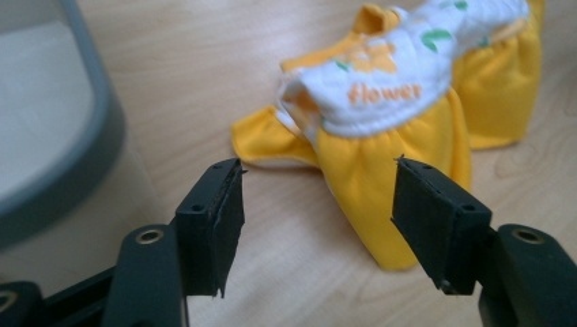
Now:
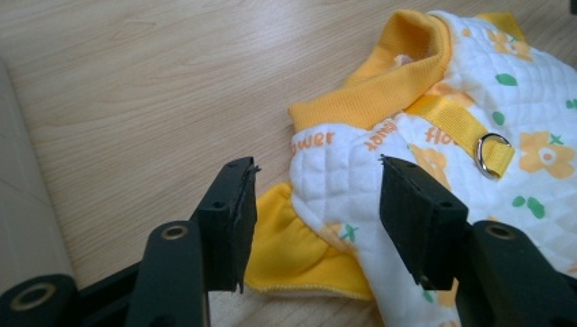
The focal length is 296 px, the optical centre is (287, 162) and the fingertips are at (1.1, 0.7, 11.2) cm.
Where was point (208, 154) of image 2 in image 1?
[228, 94]
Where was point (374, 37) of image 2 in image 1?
[351, 26]
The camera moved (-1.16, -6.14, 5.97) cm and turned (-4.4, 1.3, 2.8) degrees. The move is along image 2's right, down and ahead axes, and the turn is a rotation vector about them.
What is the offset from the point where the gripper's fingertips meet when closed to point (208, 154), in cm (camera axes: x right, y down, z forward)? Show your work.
Same point in image 1: (228, 94)
Lens distortion: small
With the camera's turn undone = (228, 94) rotated by (4.4, -1.3, -2.8) degrees = (216, 72)
Shift in y = 72 − 154 = -82 px
Pixels from centre = 72 − 162 = -90 px
Depth = (focal length × move down − pixels from centre × move ahead) ÷ shift = (296 × (-6.14) − (-90) × 5.97) ÷ (-82) = (-1817.44 − (-537.3)) ÷ (-82) = -1280.14 ÷ (-82) = 15.6 cm
Right of the camera = (x − centre x) × depth ÷ focal length = (208 − 287) × 15.6 ÷ 296 = -4.2 cm
Down from the camera = (y − centre y) × depth ÷ focal length = (154 − 162) × 15.6 ÷ 296 = -0.4 cm
Offset = (right, down, depth) − fingertips = (-4.2, -0.4, 15.6) − (1.1, 0.7, 11.2) = (-5.3, -1.1, 4.4) cm
Would the fingertips close on that exact spot? no
